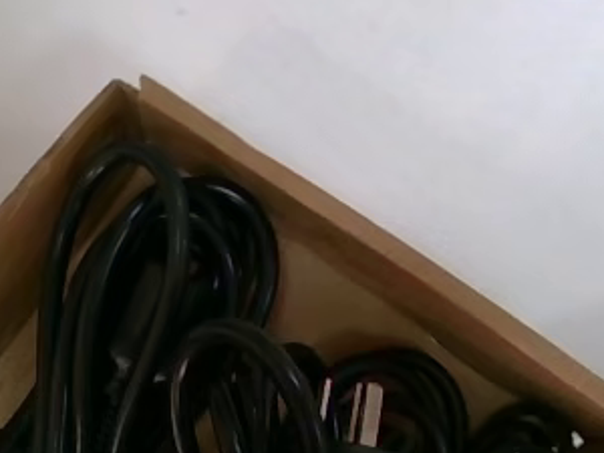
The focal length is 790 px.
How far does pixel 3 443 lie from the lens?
9.26 inches

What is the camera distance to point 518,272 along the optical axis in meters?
0.28

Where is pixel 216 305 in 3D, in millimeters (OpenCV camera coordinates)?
(-24, 22, 221)

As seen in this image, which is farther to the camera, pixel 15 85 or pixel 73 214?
pixel 15 85

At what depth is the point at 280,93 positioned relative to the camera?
0.28 m

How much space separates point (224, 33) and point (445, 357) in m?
0.14

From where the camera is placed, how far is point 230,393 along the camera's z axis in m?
0.18

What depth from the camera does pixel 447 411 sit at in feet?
0.82

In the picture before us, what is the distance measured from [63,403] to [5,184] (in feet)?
0.31

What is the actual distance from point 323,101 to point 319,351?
0.282 feet

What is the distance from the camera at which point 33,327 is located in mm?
262

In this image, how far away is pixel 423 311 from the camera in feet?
0.82

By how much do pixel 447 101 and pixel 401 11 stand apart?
0.116 feet

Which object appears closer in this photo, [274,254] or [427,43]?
[274,254]

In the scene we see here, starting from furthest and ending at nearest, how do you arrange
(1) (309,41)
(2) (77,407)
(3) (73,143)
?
(1) (309,41) → (3) (73,143) → (2) (77,407)

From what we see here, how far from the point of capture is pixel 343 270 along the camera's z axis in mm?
265

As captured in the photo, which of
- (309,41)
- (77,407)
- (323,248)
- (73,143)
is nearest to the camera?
(77,407)

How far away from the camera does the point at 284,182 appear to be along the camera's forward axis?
0.23m

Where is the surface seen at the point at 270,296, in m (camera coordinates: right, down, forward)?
(-0.010, 0.022, 0.241)

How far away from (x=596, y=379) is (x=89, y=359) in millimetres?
142

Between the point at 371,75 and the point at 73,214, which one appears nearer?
the point at 73,214

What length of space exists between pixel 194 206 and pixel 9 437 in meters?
0.09

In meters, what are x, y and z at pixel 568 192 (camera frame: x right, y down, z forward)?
(0.093, -0.011, 0.284)
